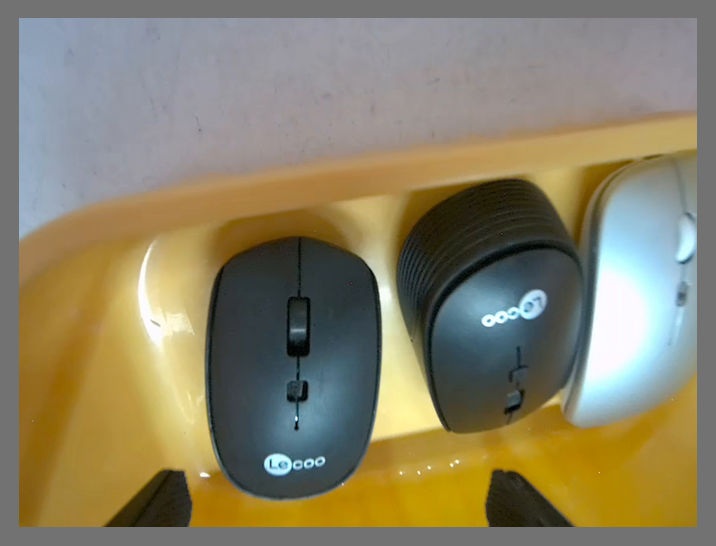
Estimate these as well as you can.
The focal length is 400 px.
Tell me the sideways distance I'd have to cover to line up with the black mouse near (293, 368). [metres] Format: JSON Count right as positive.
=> {"right_m": -0.013}
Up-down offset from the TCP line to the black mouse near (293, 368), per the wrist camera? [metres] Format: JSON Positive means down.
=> {"down_m": -0.005}
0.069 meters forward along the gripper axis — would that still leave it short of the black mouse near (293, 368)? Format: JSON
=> {"result": false}
